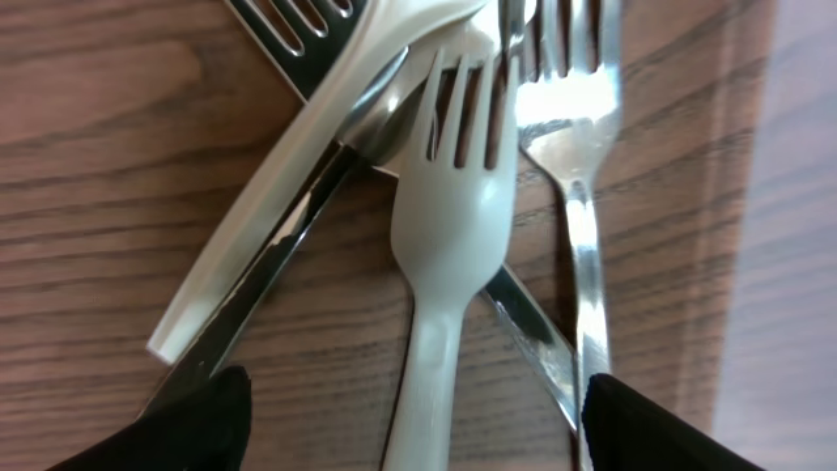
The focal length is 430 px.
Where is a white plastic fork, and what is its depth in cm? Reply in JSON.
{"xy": [454, 202], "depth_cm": 9.2}
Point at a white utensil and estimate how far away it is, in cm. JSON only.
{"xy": [396, 20], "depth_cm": 9.1}
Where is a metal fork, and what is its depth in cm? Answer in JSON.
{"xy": [304, 63], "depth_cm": 9.6}
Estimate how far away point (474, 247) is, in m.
0.094
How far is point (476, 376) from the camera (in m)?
0.119
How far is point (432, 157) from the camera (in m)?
0.093
